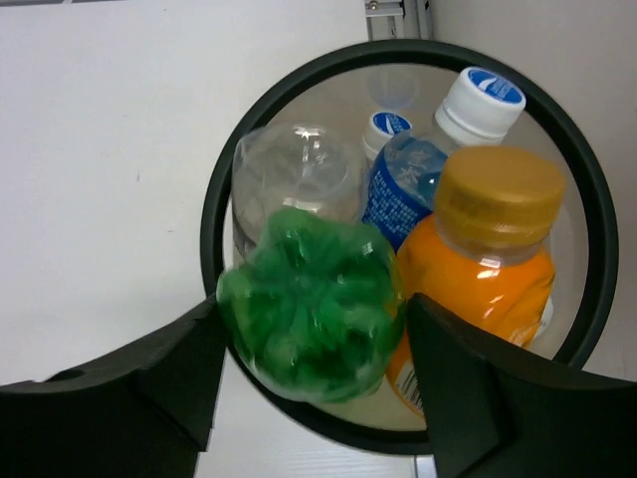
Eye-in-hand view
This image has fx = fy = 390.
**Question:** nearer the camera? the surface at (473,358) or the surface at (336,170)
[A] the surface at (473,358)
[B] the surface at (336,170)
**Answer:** A

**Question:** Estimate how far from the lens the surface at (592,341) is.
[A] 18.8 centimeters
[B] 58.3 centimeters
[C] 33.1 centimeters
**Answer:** A

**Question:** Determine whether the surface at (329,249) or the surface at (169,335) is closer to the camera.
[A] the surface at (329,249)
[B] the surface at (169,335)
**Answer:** B

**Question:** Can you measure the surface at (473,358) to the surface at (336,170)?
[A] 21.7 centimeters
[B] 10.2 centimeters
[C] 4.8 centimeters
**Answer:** B

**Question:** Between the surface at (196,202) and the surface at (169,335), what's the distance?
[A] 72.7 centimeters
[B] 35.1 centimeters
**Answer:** B

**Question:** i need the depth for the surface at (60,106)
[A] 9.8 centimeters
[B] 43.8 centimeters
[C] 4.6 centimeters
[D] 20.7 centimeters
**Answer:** B

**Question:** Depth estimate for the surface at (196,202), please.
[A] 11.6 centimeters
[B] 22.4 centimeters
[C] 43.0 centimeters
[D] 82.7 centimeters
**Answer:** C

